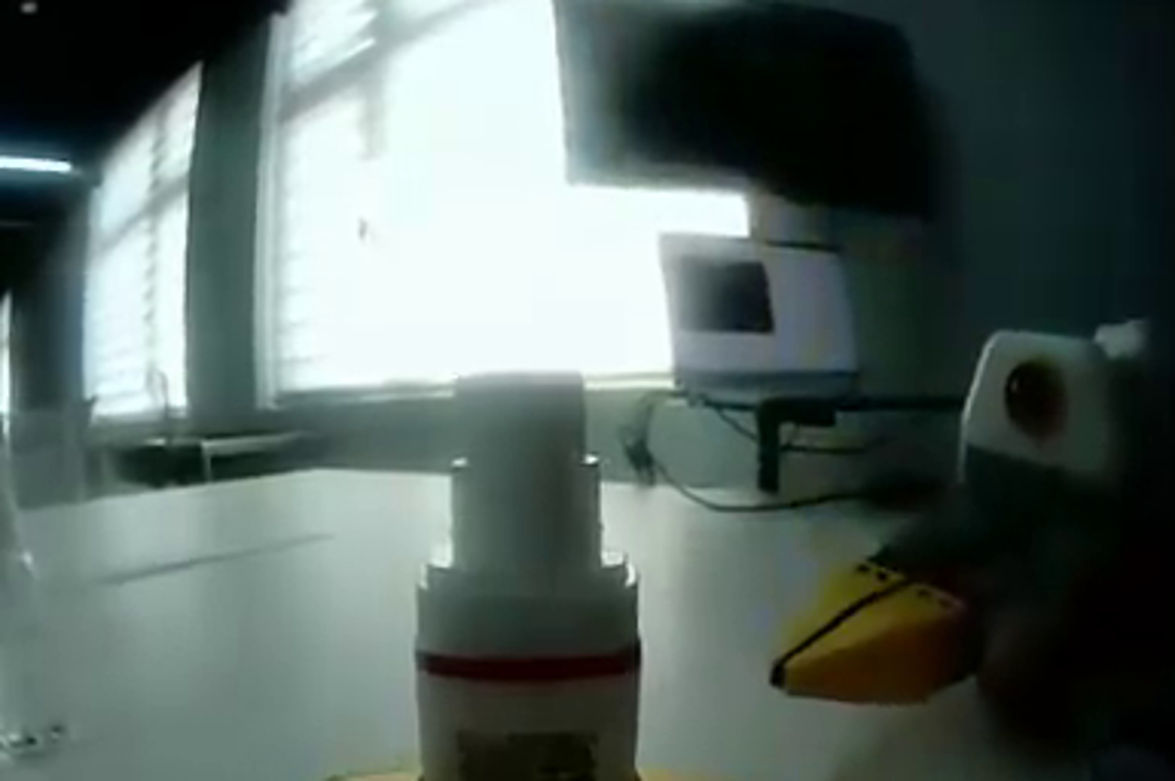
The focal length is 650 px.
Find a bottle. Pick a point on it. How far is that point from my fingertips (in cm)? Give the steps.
Where the fingertips would meet: pixel (489, 740), depth ≈ 12.4 cm
Bottle: pixel (526, 611), depth ≈ 7.4 cm
Ahead = object depth - fingertip depth = 7.4 - 12.4 = -5.0 cm
Right of the fingertips ≈ 0.5 cm
Down from the fingertips ≈ -3.6 cm
Straight-line distance = √(ahead² + right² + down²) = √((-5.0)² + 0.5² + (-3.6)²) = 6.2 cm
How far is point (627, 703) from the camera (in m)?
0.077
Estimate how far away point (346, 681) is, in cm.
26.3
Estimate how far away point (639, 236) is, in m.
1.340
